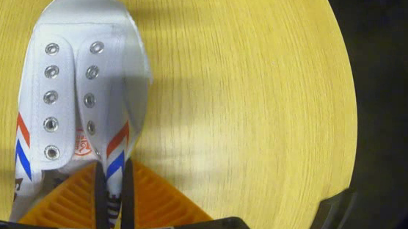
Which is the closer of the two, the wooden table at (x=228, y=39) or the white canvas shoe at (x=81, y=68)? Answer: The white canvas shoe
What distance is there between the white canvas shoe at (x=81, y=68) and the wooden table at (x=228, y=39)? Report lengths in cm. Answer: 13.7 centimeters
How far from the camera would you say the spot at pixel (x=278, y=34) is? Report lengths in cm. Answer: 23.1 centimeters
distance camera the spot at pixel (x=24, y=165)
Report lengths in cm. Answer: 11.3 centimeters
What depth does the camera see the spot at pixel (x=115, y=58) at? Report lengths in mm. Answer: 139 millimeters
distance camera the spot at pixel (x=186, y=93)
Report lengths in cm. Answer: 19.5 centimeters
